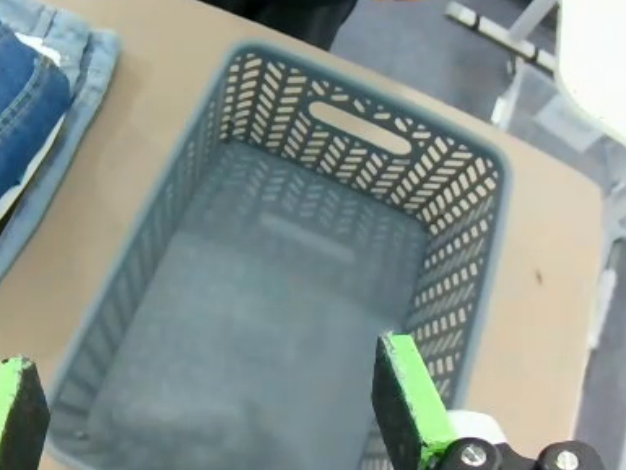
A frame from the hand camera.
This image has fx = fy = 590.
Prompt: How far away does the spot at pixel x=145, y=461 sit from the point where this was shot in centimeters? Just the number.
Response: 39.4

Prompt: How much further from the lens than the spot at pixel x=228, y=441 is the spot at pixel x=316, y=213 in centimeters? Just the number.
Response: 8.5

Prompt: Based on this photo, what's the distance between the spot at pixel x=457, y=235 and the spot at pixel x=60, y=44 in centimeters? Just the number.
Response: 36.5

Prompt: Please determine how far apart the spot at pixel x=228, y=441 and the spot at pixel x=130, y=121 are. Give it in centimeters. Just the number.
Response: 28.0

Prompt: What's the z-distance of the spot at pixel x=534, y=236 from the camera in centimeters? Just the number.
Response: 55.9

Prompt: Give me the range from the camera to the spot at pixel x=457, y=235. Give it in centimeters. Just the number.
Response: 45.8

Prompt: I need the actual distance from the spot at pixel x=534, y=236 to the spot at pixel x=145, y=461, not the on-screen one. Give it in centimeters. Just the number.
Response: 40.7

